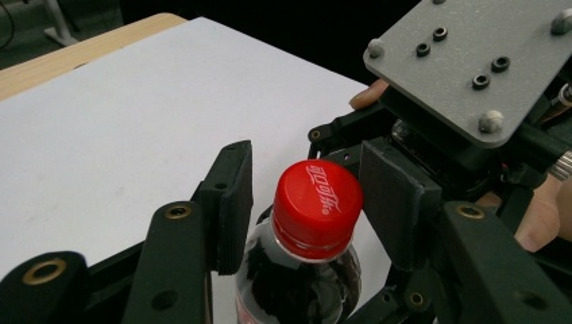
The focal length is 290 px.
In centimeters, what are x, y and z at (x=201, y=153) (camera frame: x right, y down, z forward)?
(-10.3, -1.1, 35.6)

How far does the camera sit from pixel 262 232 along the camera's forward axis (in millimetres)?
129

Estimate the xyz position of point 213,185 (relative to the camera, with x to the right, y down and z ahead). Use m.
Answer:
(-0.020, 0.006, 0.081)

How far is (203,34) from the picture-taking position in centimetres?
53.9

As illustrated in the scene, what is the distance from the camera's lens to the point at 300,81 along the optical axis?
1.616 feet

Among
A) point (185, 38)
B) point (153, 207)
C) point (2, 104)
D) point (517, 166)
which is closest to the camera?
point (517, 166)

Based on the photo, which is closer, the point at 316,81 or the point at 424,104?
the point at 424,104

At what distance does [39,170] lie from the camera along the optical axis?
30.4 centimetres

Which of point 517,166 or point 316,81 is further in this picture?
point 316,81

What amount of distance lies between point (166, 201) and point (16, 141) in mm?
186

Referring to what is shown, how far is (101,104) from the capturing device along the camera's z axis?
38.1 cm

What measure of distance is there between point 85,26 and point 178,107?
4.653 feet

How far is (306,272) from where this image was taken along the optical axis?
11.9 cm

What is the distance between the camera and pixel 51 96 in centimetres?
37.5

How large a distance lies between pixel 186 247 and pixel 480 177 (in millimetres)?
127

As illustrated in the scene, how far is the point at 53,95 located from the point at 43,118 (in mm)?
44

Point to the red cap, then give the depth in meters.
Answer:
[317, 205], 0.100 meters

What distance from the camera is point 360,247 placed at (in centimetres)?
31.2
